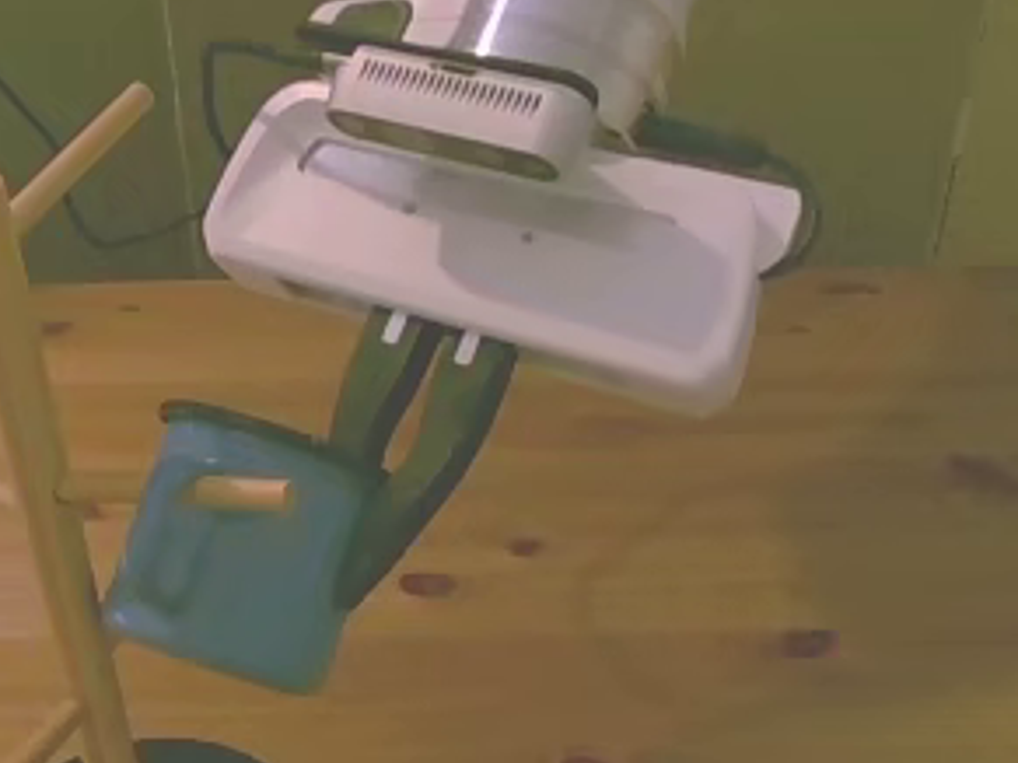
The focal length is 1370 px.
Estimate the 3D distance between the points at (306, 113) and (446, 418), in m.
0.130
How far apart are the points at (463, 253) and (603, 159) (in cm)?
5.7
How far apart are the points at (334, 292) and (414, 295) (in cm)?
5.0
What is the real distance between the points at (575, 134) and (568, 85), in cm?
2.1
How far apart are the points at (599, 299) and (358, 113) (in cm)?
11.6
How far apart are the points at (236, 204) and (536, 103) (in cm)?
11.5
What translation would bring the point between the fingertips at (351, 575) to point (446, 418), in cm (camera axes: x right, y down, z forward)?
3.1, -5.3, -0.3
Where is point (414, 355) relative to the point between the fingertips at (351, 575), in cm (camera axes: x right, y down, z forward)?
2.1, -7.4, 1.1
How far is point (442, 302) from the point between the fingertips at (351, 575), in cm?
9.7
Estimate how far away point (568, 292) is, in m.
0.448
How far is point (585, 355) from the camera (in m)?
0.470
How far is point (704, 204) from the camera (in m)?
0.444
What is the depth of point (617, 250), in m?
0.448
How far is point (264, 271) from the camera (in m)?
0.506
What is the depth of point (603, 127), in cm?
46.9
